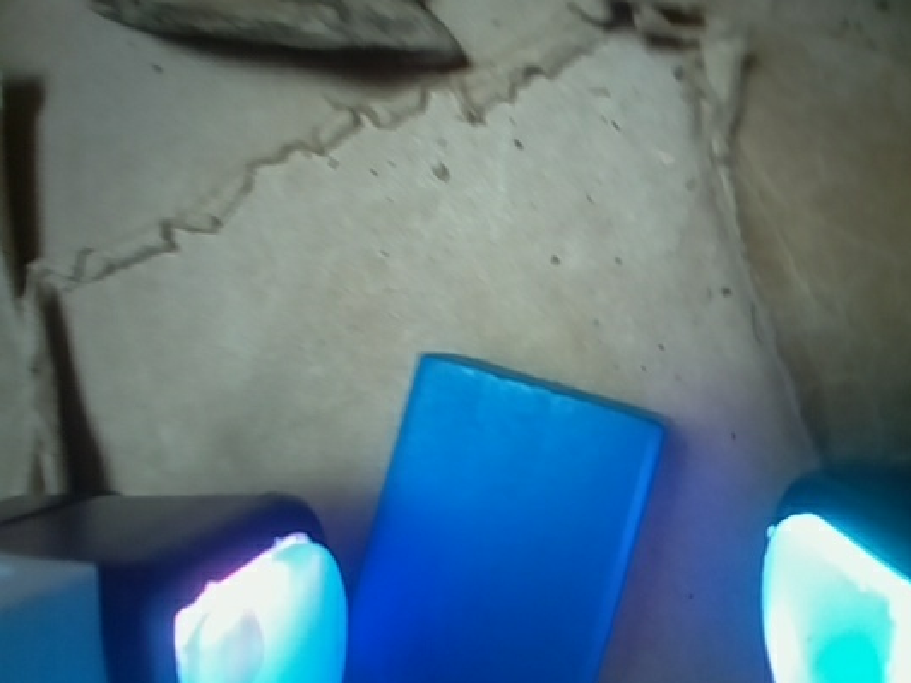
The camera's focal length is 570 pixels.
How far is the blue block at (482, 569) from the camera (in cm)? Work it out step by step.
Actual size: about 3.1 cm
Edge pixels: (370, 537), (615, 608)
Apparent size = sqrt((615 - 370)^2 + (608 - 537)^2) = 255 px
Distance from the camera = focal length * actual size / apparent size = 570 * 3.1 / 255 = 6.9 cm
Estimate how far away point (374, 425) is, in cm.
8.1
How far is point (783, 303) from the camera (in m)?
0.070
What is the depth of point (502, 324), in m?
0.078
